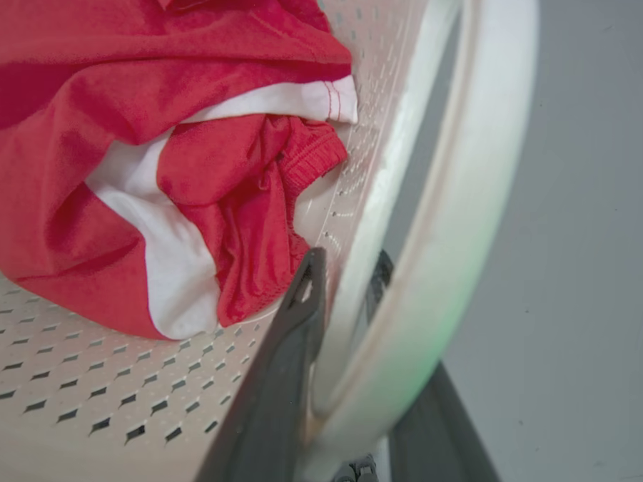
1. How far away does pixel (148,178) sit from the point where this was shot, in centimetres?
18.0 centimetres from the camera.
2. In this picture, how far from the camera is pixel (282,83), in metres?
About 0.192 metres from the camera.
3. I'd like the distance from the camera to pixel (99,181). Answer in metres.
Roughly 0.174 metres.
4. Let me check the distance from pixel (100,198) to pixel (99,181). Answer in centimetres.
I'd say 1.1 centimetres.
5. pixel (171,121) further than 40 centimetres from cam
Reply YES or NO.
NO
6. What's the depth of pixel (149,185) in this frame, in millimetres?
181 millimetres.
